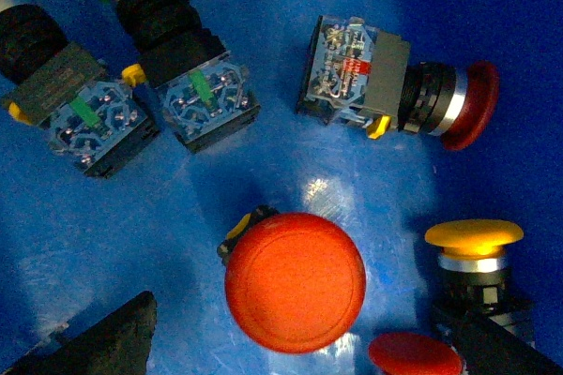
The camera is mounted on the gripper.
From the camera's view, which side of the smaller red button located at x=414, y=361, left or right, is nearer to the gripper?
Left
Which edge should a side-to-side scan start from, left or right, if the smaller red button located at x=414, y=361 is meant to come after the wide red mushroom button located at x=295, y=281?
Left
Starting your eye at the wide red mushroom button located at x=295, y=281 in the image and moving it to the yellow-capped button located at x=473, y=239, does your gaze move left or right?
Right
If both were identical tools, which would look larger to this wrist camera, the smaller red button located at x=414, y=361 or the wide red mushroom button located at x=295, y=281?
The wide red mushroom button
If a torch held at the camera lights two identical objects, which ends up lit more weakly, the yellow-capped button located at x=473, y=239 or the wide red mushroom button located at x=295, y=281?
The yellow-capped button
